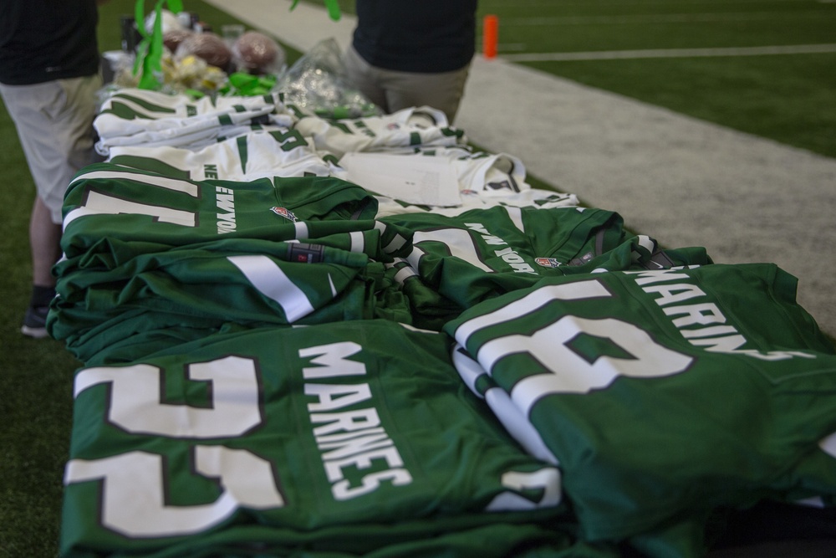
In the real scene, the green and white jersey seen at (223,284) and the green jersey seen at (513,251) are separated by 0.41 m, point to point.
Looking through the camera, the green and white jersey seen at (223,284) is about 1.34 m away.
Between the green jersey seen at (513,251) and the white jersey seen at (468,177), the one that lies farther from the camera is the white jersey.
